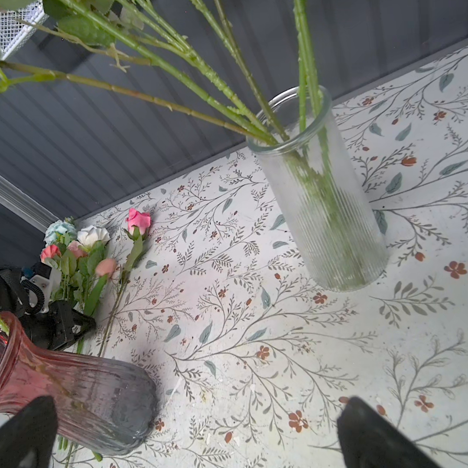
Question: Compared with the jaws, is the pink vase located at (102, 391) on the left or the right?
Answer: left

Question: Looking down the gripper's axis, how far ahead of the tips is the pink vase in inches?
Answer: about 6.6 inches

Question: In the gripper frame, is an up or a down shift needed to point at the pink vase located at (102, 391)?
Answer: down

